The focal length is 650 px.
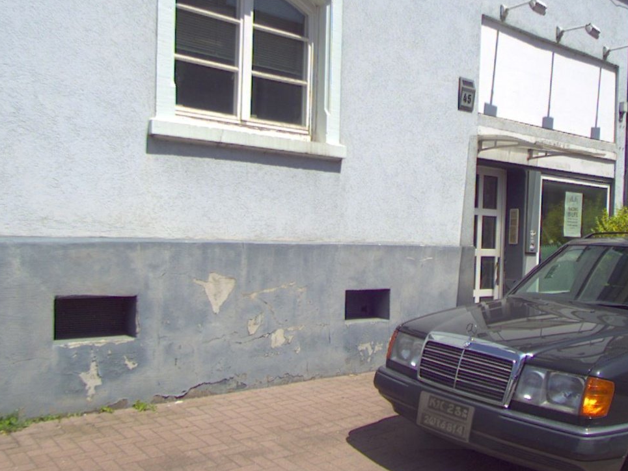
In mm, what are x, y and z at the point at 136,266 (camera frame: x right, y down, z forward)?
(-1339, 224, 4919)

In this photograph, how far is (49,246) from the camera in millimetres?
4564

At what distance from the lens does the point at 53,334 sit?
15.4 feet

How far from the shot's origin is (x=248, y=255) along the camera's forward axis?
5518 mm

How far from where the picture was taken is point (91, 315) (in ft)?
16.5

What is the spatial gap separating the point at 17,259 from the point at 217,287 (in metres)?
1.53

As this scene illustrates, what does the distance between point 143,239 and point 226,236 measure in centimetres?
74

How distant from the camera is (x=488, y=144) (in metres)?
7.56

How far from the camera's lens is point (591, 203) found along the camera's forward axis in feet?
31.7

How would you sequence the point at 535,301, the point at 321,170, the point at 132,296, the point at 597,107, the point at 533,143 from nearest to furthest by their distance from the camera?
the point at 535,301
the point at 132,296
the point at 321,170
the point at 533,143
the point at 597,107

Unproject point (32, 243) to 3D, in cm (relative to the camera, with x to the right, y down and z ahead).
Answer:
(-193, 5, 448)

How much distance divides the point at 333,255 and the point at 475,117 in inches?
101

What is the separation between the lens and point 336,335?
6.09m

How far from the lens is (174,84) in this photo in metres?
5.16

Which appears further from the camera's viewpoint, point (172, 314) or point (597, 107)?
point (597, 107)

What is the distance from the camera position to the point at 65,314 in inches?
194

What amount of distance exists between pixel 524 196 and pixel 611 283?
108 inches

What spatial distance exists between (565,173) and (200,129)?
5432 mm

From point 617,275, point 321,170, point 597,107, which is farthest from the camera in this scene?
point 597,107

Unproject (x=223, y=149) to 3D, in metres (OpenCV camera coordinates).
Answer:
(-0.76, -0.69, 5.45)

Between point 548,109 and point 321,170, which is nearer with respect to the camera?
point 321,170

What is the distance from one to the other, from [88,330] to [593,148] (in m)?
7.06

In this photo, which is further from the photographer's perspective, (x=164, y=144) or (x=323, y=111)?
(x=323, y=111)
